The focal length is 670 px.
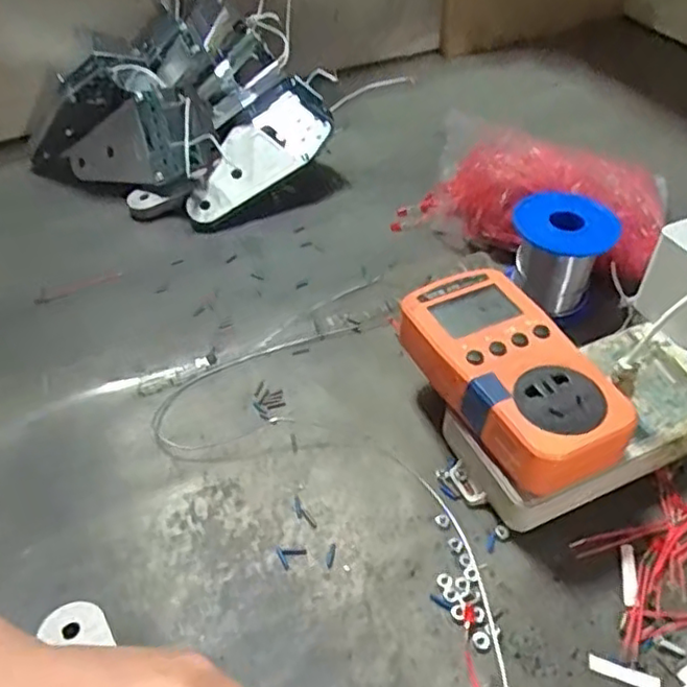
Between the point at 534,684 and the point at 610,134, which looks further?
the point at 610,134

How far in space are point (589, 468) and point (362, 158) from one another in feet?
1.21

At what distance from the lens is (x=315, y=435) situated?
381 mm

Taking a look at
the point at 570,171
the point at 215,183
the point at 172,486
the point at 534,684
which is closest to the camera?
the point at 534,684

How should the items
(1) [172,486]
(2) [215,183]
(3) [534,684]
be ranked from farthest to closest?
1. (2) [215,183]
2. (1) [172,486]
3. (3) [534,684]

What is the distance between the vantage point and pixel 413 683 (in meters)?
0.29

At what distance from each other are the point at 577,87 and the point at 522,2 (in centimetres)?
20.0

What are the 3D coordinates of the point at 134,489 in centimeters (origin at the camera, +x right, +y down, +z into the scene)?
(-11.2, 7.8, 35.6)

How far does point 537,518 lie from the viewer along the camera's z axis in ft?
1.10

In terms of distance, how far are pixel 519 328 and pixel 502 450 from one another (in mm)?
68

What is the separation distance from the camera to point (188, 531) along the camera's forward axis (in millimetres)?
338

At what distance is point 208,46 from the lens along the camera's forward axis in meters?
0.51

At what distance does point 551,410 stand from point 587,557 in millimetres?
80

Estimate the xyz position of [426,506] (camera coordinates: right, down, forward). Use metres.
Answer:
(0.043, 0.085, 0.348)

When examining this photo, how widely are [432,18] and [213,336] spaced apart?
19.78 inches

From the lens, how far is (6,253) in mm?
573

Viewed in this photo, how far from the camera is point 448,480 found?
14.07 inches

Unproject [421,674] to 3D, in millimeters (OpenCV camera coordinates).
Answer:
(34, 145, 291)

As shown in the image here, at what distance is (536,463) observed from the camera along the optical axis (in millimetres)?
297

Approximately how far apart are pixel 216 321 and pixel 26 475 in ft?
0.51

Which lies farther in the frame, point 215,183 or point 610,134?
point 610,134

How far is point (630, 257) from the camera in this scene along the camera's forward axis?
44.7cm
